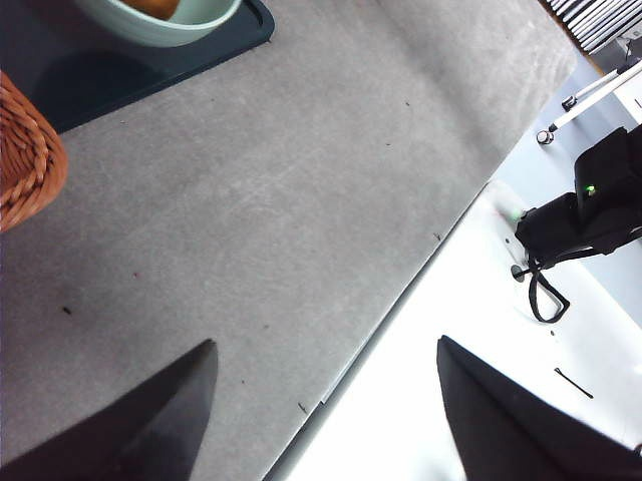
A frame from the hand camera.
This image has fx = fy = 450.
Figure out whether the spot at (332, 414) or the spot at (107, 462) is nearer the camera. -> The spot at (107, 462)
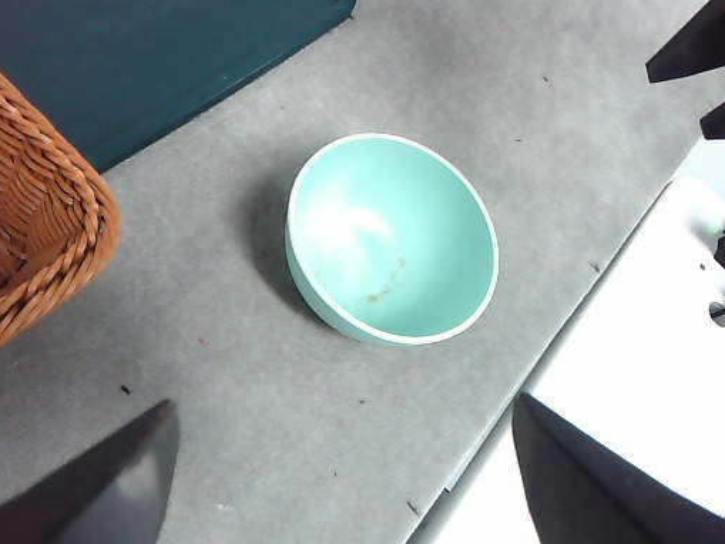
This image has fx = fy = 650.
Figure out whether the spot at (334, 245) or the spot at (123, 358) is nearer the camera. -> The spot at (123, 358)
